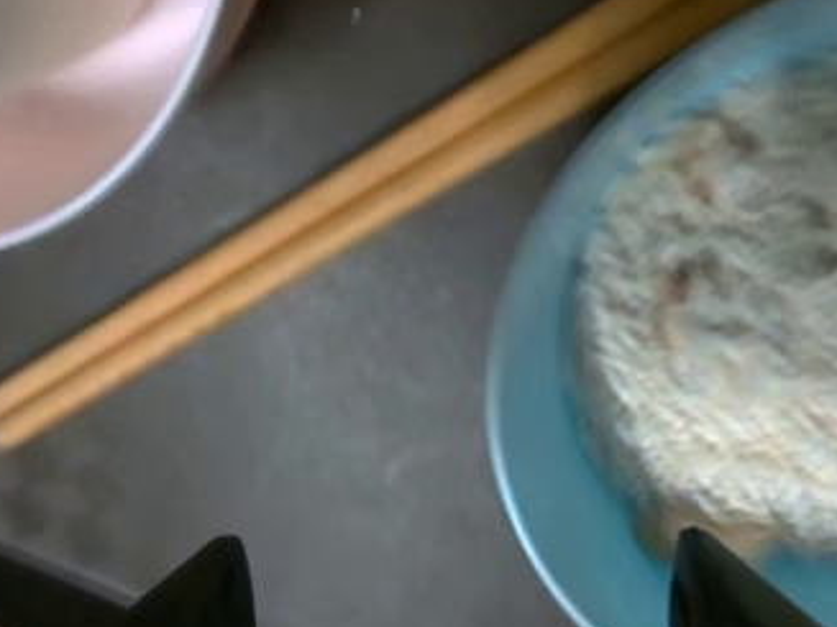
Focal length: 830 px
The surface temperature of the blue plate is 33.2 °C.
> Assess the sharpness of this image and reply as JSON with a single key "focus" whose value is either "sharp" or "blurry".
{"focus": "blurry"}
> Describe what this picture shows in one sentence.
A wrist-camera view looks down on a grey surface with a pair of wooden chopsticks lying diagonally between a pinkish round dish and a blue plate holding a pale, textured round item, with dark gripper tips at the bottom edge.
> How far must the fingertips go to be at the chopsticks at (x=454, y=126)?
9.1 centimeters
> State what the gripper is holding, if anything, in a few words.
Nothing; the gripper is open.
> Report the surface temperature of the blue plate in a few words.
33.2 °C
